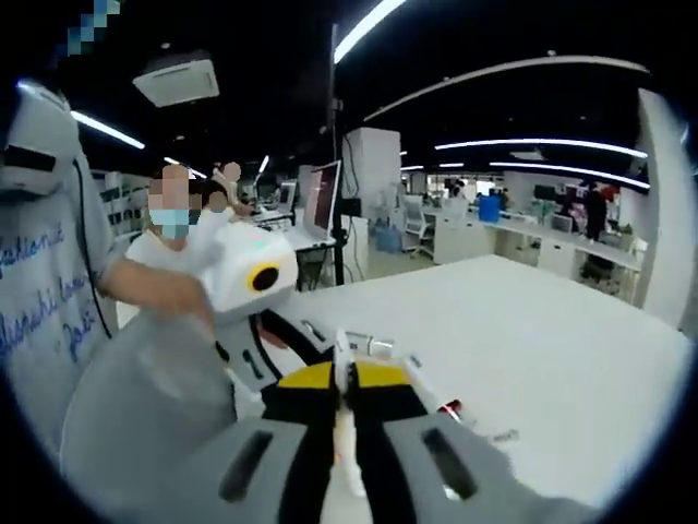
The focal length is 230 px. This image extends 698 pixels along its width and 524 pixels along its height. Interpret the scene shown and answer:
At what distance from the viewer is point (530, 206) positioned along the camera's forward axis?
3.855 metres

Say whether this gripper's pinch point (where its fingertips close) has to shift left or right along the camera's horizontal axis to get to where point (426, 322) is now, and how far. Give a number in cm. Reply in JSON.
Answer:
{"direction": "right", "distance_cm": 16.9}

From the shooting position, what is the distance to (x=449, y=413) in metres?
0.211

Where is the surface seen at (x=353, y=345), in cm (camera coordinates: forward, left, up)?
(39.4, -1.3, -15.3)

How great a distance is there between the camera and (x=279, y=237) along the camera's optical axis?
0.162 metres

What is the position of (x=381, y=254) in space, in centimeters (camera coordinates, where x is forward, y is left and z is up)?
(366.1, -55.7, 9.4)

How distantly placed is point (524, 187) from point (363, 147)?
12.601ft

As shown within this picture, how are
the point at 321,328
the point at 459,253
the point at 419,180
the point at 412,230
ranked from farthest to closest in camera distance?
1. the point at 419,180
2. the point at 412,230
3. the point at 459,253
4. the point at 321,328

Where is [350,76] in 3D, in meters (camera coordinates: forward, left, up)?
(2.601, -0.061, 2.733)

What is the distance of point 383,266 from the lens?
3062 mm

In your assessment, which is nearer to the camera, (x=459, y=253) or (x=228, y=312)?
(x=228, y=312)

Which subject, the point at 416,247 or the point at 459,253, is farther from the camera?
the point at 416,247

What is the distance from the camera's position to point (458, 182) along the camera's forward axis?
449.6 centimetres

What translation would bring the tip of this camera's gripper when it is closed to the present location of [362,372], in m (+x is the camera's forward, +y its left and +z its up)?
(-0.024, 0.003, 0.000)

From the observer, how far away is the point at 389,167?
4.500 metres

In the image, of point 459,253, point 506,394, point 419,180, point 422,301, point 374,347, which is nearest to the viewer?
point 506,394

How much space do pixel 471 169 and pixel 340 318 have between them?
5804mm

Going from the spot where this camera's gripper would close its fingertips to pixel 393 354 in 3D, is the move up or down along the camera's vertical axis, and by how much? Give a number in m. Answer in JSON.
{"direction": "down", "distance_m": 0.114}

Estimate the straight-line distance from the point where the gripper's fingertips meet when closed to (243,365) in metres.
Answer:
0.091

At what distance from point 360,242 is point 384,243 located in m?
1.534

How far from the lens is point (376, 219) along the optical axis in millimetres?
4473

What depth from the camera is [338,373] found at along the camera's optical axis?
0.360 feet

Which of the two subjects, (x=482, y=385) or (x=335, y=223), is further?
(x=335, y=223)

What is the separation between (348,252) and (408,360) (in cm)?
182.9

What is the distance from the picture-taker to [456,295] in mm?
606

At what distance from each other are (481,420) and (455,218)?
9.592 feet

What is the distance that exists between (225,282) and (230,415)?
24.8 centimetres
